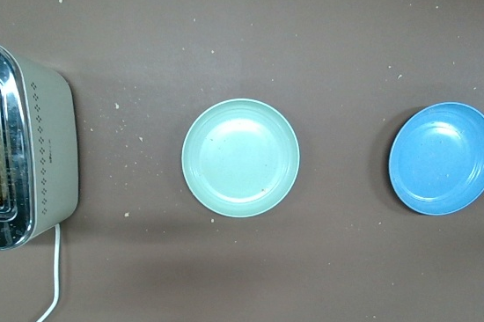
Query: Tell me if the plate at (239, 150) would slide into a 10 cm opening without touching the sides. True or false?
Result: False.
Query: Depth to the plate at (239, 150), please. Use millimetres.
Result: 587 mm.
